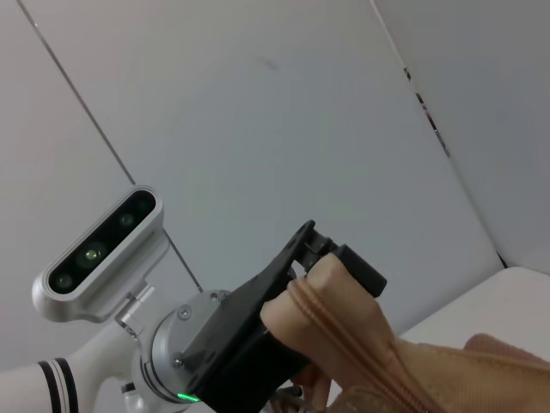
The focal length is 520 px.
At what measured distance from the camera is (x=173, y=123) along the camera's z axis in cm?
69.1

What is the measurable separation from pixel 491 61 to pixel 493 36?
3.2cm

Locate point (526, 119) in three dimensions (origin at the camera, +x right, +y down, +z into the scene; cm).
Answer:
(28.3, -10.2, 60.6)

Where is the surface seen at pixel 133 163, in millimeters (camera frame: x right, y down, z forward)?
(-194, -58, 686)

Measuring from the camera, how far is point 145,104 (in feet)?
2.235

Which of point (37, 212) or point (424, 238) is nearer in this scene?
point (37, 212)

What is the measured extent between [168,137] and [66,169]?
0.133 m

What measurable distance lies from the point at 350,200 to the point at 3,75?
18.85 inches

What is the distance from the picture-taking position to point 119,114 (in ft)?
2.218

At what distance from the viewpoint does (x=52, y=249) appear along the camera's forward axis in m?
0.679

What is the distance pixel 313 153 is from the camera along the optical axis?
73.6cm

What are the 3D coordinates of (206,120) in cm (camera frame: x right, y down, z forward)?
(-10.0, -11.8, 70.0)

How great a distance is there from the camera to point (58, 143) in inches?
26.20

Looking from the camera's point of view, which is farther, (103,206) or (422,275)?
(422,275)

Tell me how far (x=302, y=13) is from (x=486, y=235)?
42.8 cm

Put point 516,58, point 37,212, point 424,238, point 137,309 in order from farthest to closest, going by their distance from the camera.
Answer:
1. point 424,238
2. point 37,212
3. point 516,58
4. point 137,309

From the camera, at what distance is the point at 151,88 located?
0.681 meters

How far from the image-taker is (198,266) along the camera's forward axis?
0.720m

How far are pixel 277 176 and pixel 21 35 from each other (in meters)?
0.364

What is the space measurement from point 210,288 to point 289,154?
0.217m

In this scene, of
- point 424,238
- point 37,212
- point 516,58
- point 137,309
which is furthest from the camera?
point 424,238

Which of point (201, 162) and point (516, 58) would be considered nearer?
point (516, 58)

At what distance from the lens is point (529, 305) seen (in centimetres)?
67.0
